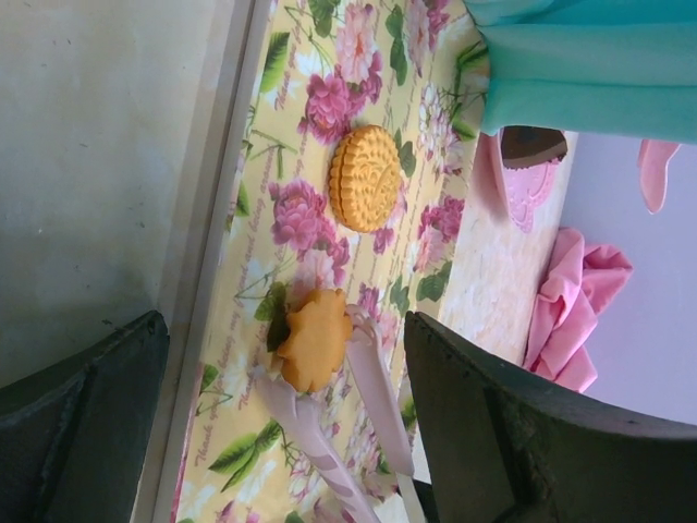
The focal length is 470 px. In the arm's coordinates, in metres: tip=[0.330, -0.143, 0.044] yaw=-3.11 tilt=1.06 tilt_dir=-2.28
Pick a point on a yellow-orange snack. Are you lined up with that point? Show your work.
Yellow-orange snack: at (312, 351)
Spot straight below the gripper: (219, 306)
Offset right in the image ≈ 0.038 m
Offset up in the image ≈ -0.024 m
Image right, in the arm's axes = (cos(yaw), sin(yaw)) = (cos(-3.11), sin(-3.11)) = (-1.000, -0.032)
Image up, in the arm's axes = (-sin(yaw), cos(yaw)) = (0.032, -1.000)
Move = offset right · image right + offset up · image up = 0.038 · (-1.000, -0.032) + (-0.024) · (0.032, -1.000) = (-0.039, 0.023) m
Goal = tip + move = (0.330, -0.143) + (-0.039, 0.023) = (0.291, -0.120) m
Distance to move = √((-0.039)² + 0.023²) = 0.045 m
Lined up (within 0.02 m)? 0.045 ≥ 0.02, so no
